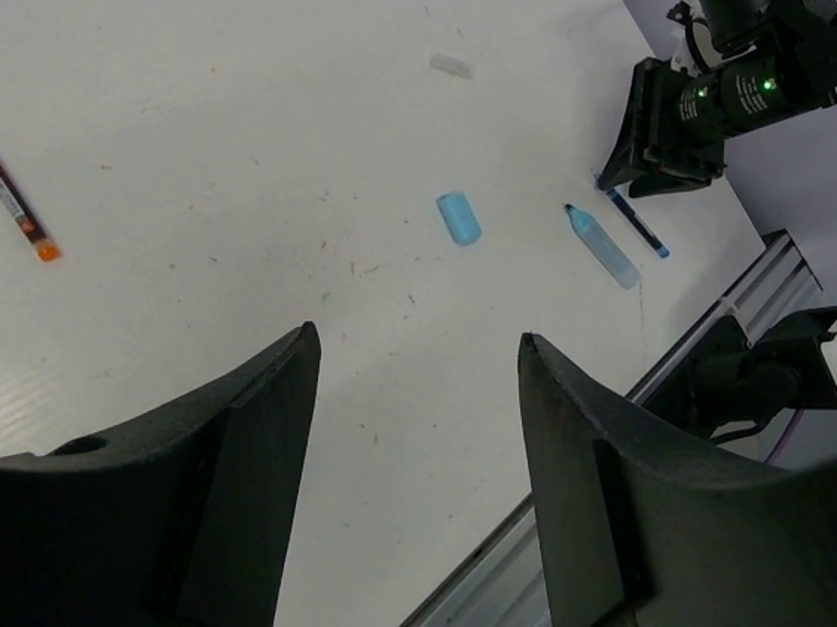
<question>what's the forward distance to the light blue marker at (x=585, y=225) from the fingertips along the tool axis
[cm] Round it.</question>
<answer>approximately 31 cm</answer>
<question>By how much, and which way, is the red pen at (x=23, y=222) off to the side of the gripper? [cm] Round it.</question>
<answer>left by 24 cm</answer>
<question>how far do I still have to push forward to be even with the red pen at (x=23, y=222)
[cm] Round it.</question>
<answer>approximately 15 cm</answer>
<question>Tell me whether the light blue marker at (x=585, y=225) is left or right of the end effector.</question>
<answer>right</answer>
